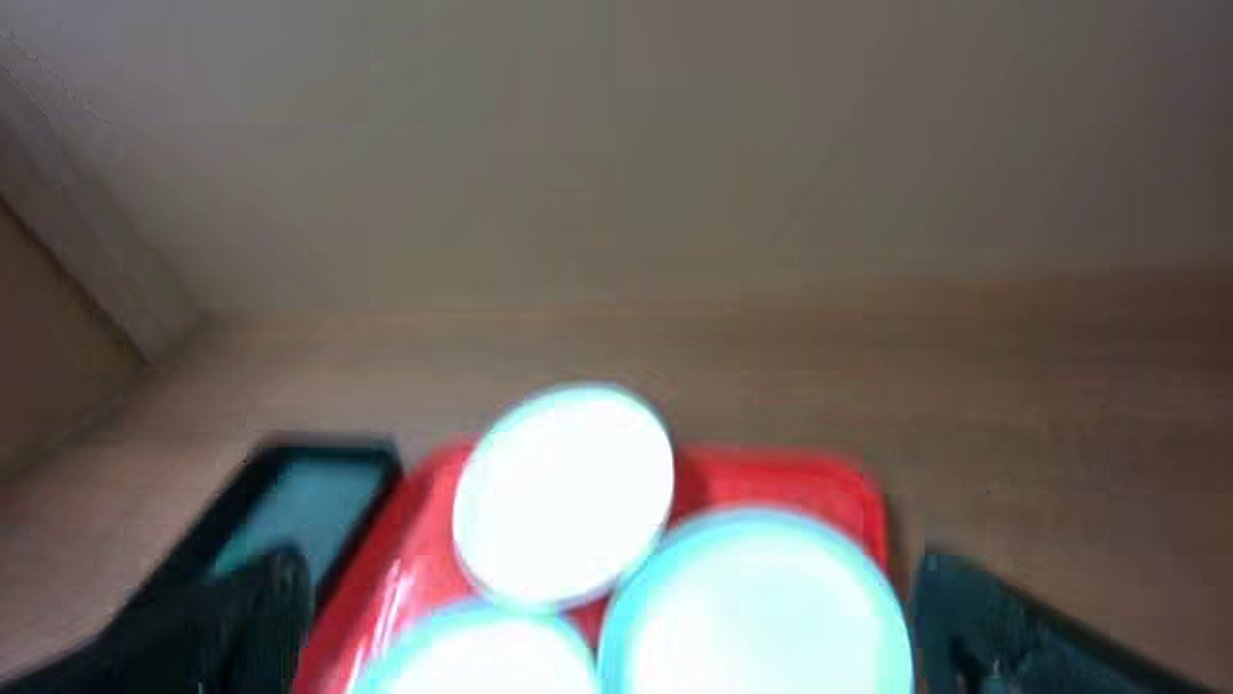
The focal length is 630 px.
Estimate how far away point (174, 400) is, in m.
0.845
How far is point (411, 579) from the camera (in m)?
0.509
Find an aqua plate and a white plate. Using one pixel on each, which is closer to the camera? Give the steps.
Aqua plate: pixel (750, 608), depth: about 41.2 cm
White plate: pixel (561, 490), depth: about 52.8 cm
Comparison: 41.2 < 52.8
Closer to the camera: aqua plate
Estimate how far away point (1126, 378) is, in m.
0.476
